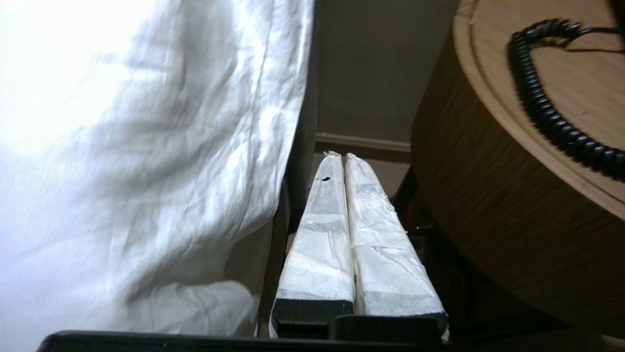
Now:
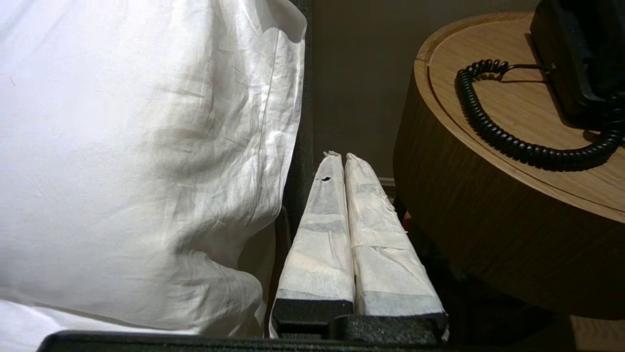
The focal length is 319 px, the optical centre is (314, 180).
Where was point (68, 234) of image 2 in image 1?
out of view
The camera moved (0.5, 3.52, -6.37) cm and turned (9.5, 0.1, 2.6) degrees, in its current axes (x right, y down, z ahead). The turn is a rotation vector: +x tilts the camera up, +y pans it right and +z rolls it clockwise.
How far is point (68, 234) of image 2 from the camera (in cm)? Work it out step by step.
Match in image 1: out of view, so can't triangulate
Depth ≈ 17.5 cm
